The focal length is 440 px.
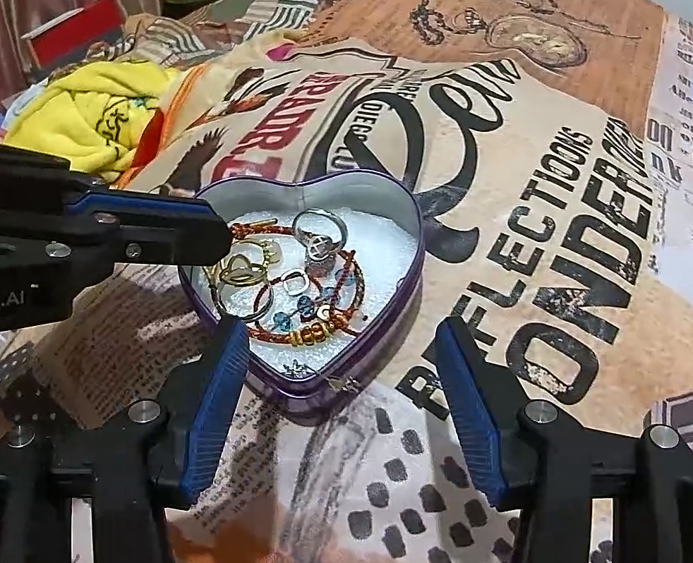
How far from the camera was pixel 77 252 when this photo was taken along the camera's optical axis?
9.4cm

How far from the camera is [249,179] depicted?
0.183 m

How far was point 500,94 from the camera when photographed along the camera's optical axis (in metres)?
0.272

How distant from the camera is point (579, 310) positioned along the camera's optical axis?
0.169 m

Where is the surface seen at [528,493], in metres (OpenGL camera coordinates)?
(0.031, -0.038, -0.065)

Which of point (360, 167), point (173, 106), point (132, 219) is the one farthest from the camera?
point (173, 106)

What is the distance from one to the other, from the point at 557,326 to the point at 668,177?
0.215m

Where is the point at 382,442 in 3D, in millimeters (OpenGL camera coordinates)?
(13, -60, -154)

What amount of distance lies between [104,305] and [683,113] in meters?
0.561

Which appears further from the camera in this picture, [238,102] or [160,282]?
[238,102]

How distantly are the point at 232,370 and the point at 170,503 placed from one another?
0.041 metres

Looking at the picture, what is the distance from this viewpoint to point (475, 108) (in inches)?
9.79

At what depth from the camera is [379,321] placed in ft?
0.484

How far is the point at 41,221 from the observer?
95 millimetres

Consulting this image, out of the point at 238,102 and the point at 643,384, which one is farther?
the point at 238,102

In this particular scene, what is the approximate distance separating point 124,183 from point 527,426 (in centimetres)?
40.6

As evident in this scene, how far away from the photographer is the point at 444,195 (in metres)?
0.210

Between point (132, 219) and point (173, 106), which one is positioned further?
point (173, 106)

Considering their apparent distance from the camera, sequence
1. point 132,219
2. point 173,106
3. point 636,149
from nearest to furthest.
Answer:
point 132,219 < point 636,149 < point 173,106

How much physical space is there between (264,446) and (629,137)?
1.150 feet

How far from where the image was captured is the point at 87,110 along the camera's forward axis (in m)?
0.401

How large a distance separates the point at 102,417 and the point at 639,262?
0.807 ft

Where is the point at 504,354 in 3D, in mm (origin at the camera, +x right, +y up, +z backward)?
(64, -31, -168)
